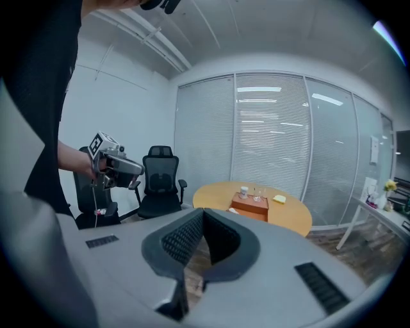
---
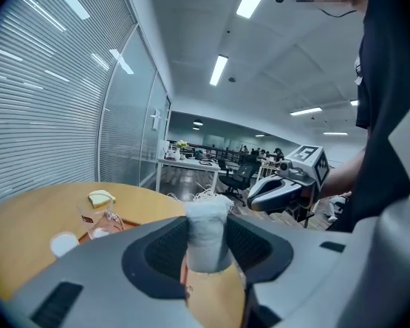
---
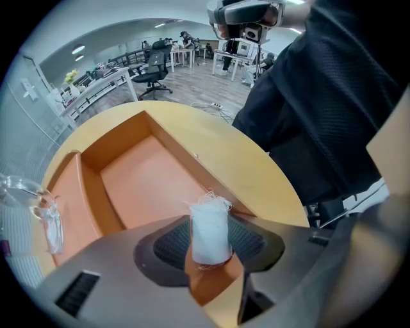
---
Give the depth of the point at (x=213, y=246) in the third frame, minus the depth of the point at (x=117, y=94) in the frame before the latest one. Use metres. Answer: -0.84 metres.
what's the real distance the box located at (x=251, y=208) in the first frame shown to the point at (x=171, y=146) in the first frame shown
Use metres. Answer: 1.66 metres.
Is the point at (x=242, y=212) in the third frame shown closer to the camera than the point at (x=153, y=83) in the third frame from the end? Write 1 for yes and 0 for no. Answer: 1
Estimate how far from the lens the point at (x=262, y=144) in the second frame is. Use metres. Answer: 4.40 metres.
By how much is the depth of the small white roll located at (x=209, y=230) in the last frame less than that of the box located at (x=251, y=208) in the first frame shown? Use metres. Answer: 0.47 metres.
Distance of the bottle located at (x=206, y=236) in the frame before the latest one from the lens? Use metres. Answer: 0.10 metres.
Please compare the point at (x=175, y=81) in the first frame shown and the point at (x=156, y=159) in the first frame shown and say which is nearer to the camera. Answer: The point at (x=156, y=159) in the first frame shown.
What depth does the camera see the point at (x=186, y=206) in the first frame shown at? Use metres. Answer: 1.78 metres.
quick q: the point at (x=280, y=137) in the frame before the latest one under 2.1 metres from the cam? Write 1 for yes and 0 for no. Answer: 0
